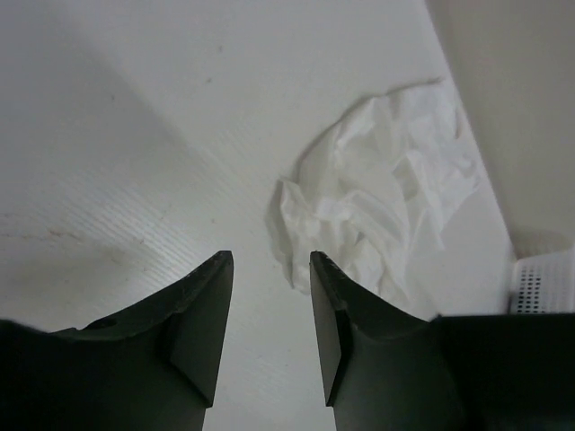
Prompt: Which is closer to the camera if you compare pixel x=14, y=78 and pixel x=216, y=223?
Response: pixel x=14, y=78

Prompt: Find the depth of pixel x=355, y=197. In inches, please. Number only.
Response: 12.9

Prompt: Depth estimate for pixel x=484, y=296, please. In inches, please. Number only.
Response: 23.7

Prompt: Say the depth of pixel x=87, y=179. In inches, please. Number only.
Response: 6.6

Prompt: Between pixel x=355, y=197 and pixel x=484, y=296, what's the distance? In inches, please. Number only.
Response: 16.7

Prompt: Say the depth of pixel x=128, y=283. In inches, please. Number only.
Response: 7.1

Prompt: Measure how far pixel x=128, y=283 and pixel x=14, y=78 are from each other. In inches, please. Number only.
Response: 4.1

